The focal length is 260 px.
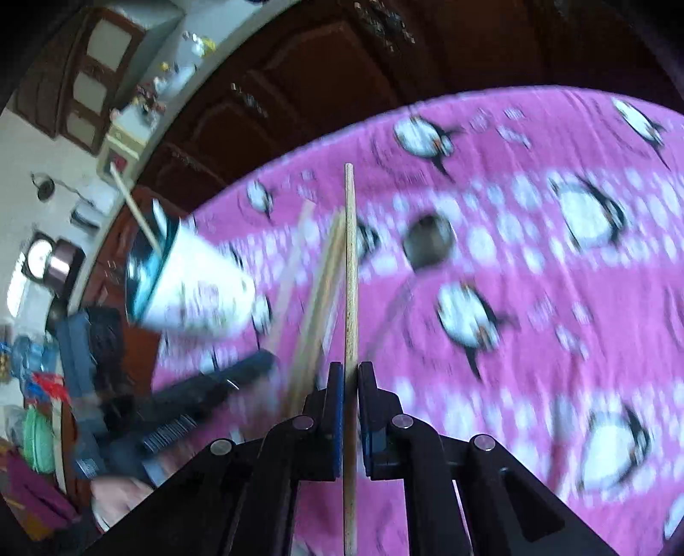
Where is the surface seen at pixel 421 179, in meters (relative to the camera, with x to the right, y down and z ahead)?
(0.059, -0.095, 0.180)

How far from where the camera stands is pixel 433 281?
0.556 ft

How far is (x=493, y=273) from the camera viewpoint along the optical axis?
14.7cm

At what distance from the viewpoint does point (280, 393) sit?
209 mm

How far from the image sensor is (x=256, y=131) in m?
0.66

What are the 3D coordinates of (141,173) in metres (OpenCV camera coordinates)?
(-0.902, -0.581, 0.804)

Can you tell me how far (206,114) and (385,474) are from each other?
0.93 meters

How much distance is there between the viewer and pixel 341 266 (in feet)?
0.71

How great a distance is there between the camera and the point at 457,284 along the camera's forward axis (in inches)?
6.25

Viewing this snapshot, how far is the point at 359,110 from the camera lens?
0.56 meters

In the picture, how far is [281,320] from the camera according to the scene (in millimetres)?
238

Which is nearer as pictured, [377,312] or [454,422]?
[454,422]

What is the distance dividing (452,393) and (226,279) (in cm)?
22.7

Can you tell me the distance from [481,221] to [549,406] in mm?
126

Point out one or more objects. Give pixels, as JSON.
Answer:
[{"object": "speckled light wooden chopstick", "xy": [349, 265]}]

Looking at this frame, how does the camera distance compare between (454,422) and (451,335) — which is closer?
(454,422)

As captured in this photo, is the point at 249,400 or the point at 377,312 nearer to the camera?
the point at 377,312

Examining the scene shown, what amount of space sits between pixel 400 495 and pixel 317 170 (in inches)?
10.63
